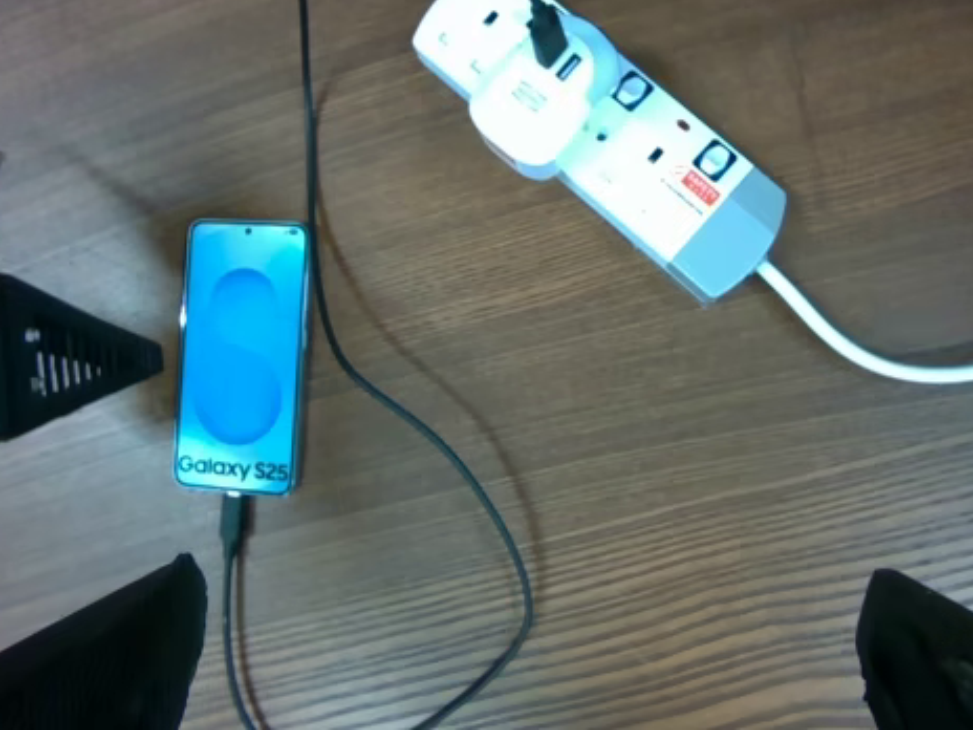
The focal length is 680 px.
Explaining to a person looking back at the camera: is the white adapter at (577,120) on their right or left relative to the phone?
left
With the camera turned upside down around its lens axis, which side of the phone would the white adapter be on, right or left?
left
